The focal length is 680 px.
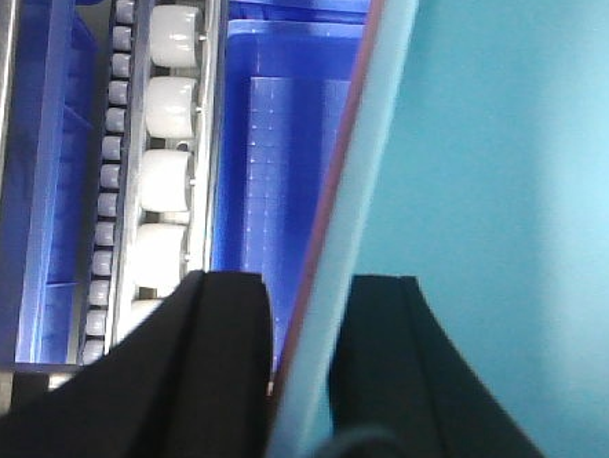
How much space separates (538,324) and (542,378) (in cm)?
1.3

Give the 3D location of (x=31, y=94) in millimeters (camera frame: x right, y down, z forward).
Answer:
(-118, -58, 290)

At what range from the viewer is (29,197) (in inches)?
11.62

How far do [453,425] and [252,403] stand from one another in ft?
0.08

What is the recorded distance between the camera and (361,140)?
0.10 metres

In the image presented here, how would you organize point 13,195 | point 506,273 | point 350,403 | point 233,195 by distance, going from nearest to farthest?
1. point 350,403
2. point 506,273
3. point 13,195
4. point 233,195

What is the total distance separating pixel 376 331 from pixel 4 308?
8.93 inches

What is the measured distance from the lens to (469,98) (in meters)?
0.18

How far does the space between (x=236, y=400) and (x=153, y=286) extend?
0.24m

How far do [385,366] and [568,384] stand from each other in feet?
0.33

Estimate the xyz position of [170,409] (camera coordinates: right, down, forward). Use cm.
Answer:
(-1.6, 2.1, 8.2)

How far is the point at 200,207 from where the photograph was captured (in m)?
0.32

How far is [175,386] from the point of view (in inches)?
3.39

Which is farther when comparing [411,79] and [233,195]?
[233,195]

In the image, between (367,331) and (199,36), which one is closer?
(367,331)

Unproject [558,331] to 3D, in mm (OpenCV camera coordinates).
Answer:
(63, 25, 173)

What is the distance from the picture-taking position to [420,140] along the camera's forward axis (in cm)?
17.8

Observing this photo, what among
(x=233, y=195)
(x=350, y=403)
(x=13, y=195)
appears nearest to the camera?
(x=350, y=403)

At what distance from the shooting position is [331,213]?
100mm

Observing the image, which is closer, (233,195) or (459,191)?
(459,191)

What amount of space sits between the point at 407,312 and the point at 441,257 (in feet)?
0.25

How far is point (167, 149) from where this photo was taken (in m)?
0.31

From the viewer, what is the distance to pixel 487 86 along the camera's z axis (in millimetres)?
178
